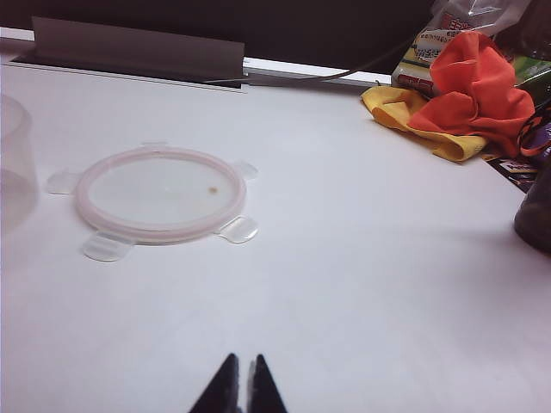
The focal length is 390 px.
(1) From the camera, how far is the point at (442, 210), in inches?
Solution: 16.1 inches
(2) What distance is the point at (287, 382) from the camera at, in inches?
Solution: 8.9 inches
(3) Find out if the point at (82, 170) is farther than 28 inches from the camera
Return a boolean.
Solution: false
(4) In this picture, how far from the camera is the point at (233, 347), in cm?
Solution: 24.2 centimetres
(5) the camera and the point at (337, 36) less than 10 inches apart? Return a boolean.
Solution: false
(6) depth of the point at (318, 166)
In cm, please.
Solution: 45.6 centimetres
